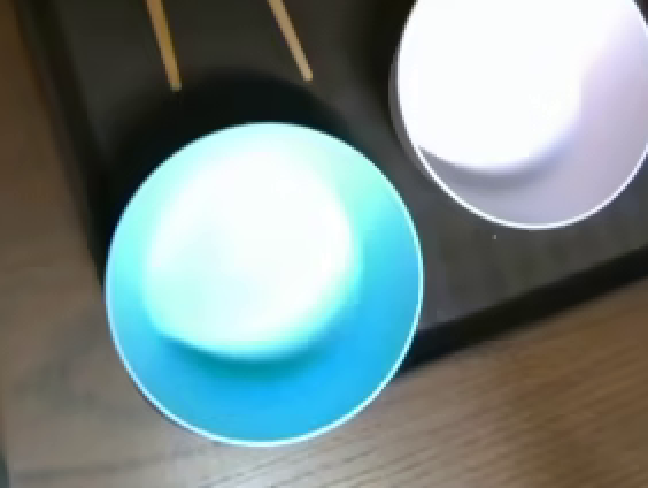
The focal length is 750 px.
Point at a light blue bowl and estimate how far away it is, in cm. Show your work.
Location: (253, 394)
Opposite edges: (263, 125), (263, 445)
Size in pixels = 445 - 125 = 320 px
True size: about 12.0 cm
Depth = focal length * true size / size in pixels = 750 * 12.0 / 320 = 28.1 cm
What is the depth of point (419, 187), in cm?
34.2
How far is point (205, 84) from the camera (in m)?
0.32
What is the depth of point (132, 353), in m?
0.27
